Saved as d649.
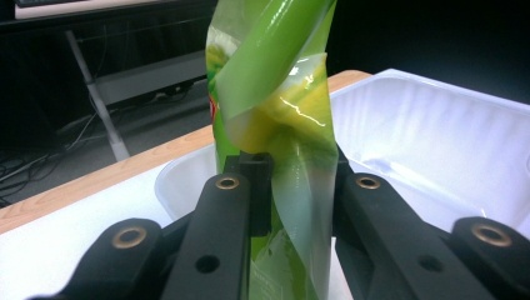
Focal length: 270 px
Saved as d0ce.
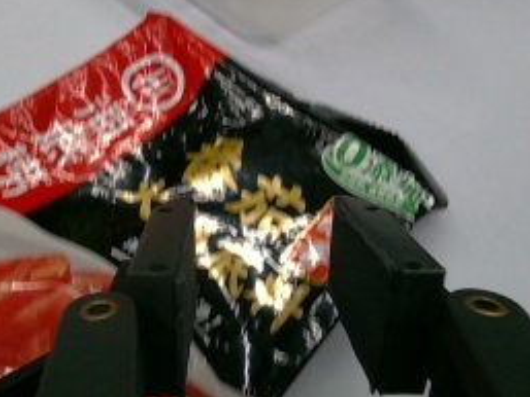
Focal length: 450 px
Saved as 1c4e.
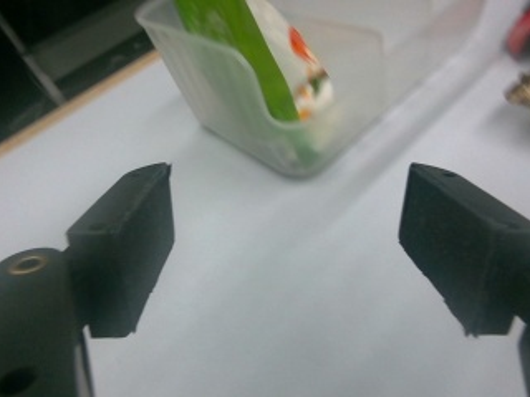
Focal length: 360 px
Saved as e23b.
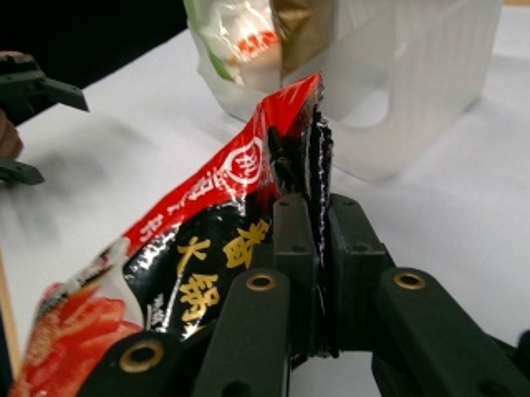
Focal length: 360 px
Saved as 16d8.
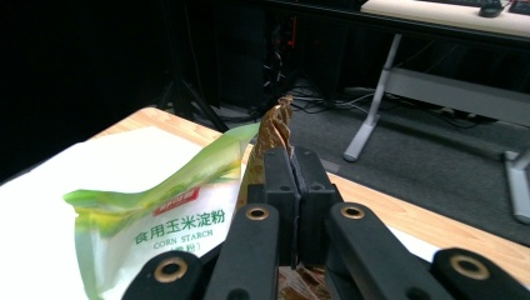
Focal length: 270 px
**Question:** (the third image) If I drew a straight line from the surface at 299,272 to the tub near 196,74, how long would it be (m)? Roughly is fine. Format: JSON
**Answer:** {"estimate_m": 0.13}

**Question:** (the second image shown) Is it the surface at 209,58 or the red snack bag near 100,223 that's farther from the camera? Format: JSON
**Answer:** {"estimate": "surface at 209,58"}

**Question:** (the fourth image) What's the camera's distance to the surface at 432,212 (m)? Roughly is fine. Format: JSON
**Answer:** {"estimate_m": 0.21}

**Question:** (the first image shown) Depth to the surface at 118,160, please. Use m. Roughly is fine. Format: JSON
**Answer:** {"estimate_m": 1.40}

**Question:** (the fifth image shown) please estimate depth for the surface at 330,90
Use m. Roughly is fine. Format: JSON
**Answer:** {"estimate_m": 1.69}

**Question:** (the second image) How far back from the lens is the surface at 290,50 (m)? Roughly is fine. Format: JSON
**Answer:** {"estimate_m": 0.25}

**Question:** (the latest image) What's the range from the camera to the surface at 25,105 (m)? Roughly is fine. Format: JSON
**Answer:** {"estimate_m": 0.96}

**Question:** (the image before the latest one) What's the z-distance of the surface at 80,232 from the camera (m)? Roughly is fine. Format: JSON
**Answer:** {"estimate_m": 0.31}

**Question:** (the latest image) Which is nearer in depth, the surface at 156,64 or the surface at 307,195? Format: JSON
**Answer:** {"estimate": "surface at 307,195"}

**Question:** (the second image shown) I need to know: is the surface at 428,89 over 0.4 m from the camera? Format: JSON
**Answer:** {"estimate": false}

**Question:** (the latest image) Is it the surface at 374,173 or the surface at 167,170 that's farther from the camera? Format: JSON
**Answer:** {"estimate": "surface at 374,173"}

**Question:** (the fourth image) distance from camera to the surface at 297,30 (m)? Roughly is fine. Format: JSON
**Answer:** {"estimate_m": 0.24}

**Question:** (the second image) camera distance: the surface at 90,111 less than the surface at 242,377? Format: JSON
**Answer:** {"estimate": false}

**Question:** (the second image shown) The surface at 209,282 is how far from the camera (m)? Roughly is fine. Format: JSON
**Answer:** {"estimate_m": 0.14}

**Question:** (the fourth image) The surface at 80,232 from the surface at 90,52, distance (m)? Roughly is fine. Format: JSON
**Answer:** {"estimate_m": 1.01}

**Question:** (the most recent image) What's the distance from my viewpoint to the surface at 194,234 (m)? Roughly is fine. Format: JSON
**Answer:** {"estimate_m": 0.22}

